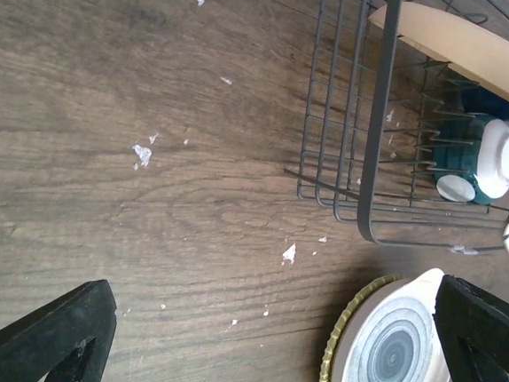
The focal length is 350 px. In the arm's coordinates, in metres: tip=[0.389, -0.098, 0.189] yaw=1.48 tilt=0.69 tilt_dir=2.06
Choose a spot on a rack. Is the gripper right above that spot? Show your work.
Rack: pixel (379, 101)
Going straight down, the gripper lands at: (127, 208)
Error right in the image ≈ 0.127 m
Error up in the image ≈ 0.070 m
Image right, in the arm's axes = (cos(yaw), sin(yaw)) = (cos(1.48), sin(1.48)) = (0.091, 0.996)
Image up, in the arm's axes = (-sin(yaw), cos(yaw)) = (-0.996, 0.091)
Move = error right × image right + error up × image up = 0.127 × (0.091, 0.996) + 0.070 × (-0.996, 0.091) = (-0.058, 0.133) m
Goal = tip + move = (0.389, -0.098) + (-0.058, 0.133) = (0.331, 0.035) m
Distance to move = √((-0.058)² + 0.133²) = 0.145 m
Lined up (within 0.02 m)? 0.145 ≥ 0.02, so no
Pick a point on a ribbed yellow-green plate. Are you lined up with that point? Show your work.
Ribbed yellow-green plate: pixel (378, 283)
Going straight down, the gripper lands at: (127, 208)
Error right in the image ≈ 0.246 m
Error up in the image ≈ -0.105 m
Image right, in the arm's axes = (cos(yaw), sin(yaw)) = (cos(1.48), sin(1.48)) = (0.091, 0.996)
Image up, in the arm's axes = (-sin(yaw), cos(yaw)) = (-0.996, 0.091)
Move = error right × image right + error up × image up = 0.246 × (0.091, 0.996) + (-0.105) × (-0.996, 0.091) = (0.127, 0.235) m
Goal = tip + move = (0.389, -0.098) + (0.127, 0.235) = (0.516, 0.137) m
Distance to move = √(0.127² + 0.235²) = 0.267 m
Lined up (within 0.02 m)? 0.267 ≥ 0.02, so no
